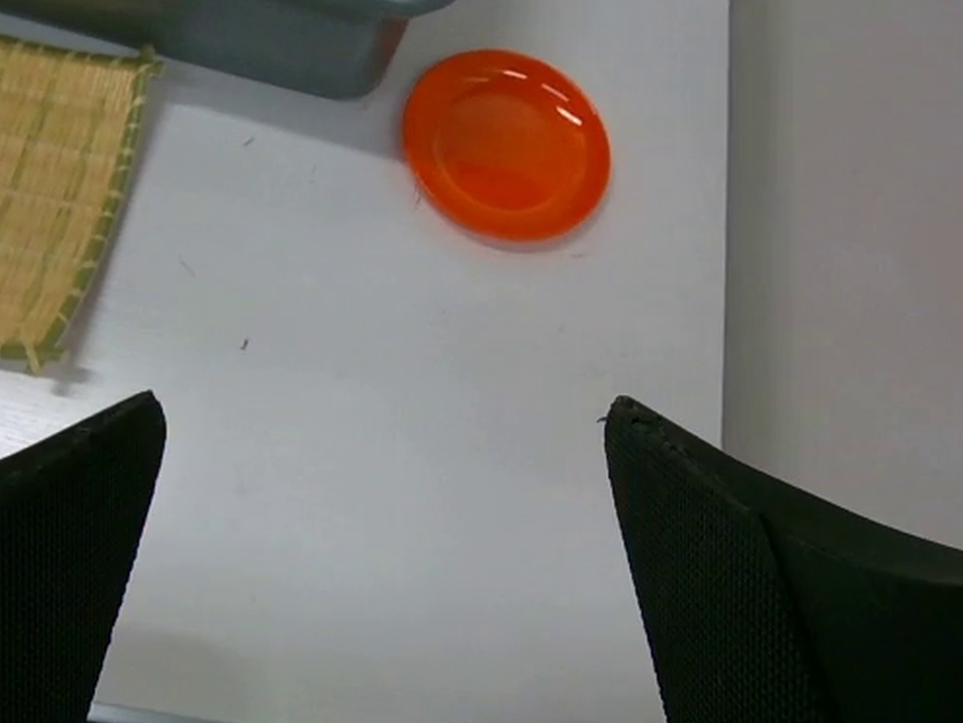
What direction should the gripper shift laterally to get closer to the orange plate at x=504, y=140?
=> Right.
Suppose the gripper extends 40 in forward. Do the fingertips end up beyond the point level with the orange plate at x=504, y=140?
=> Yes.
